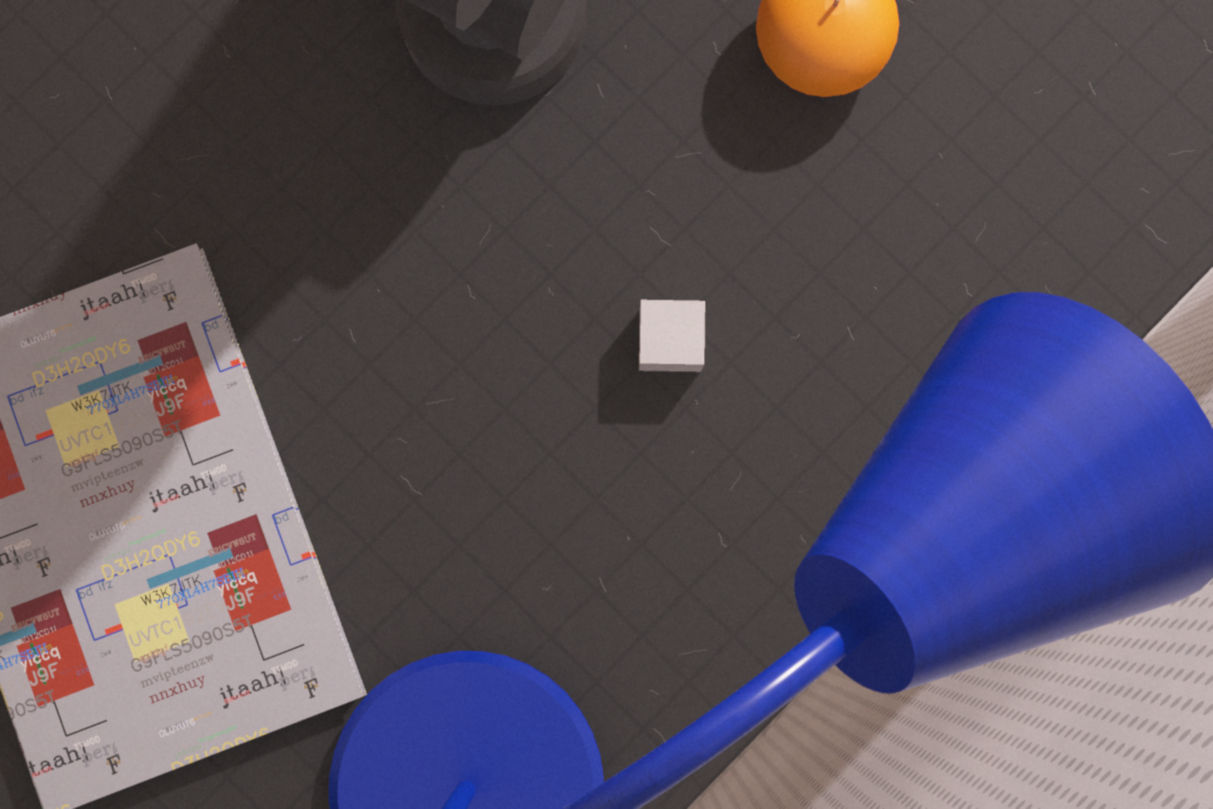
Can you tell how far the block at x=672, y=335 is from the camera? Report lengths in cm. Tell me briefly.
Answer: 88.2 centimetres.
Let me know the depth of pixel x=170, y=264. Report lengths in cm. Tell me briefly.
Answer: Roughly 90.1 centimetres from the viewpoint.
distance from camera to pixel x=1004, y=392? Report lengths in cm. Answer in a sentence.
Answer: Pixel x=1004, y=392 sits about 46.4 centimetres away.
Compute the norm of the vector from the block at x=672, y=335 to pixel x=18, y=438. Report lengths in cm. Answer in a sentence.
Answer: They're about 31.9 centimetres apart.
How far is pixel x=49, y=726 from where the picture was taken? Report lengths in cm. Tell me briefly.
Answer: Somewhere near 88.0 centimetres.
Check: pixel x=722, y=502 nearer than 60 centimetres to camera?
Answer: nope
